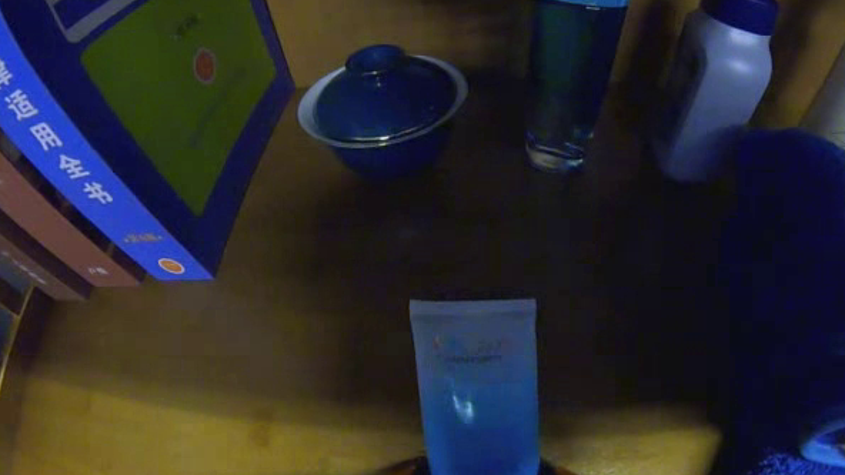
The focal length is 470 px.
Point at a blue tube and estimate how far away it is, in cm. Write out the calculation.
Location: (476, 418)
Endpoints: (427, 454), (540, 452)
Span in the image = √((540 - 427)² + (454 - 452)²) = 113 px
Physical span ≈ 3.2 cm
Depth = focal length × physical span / span in the image = 470 × 3.2 / 113 = 13.3 cm
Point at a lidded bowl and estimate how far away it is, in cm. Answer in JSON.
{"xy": [383, 109], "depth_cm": 17.4}
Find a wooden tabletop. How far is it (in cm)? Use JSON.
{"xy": [209, 404], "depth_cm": 16.3}
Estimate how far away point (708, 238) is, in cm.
20.4
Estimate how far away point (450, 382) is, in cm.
12.3
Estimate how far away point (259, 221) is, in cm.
21.1
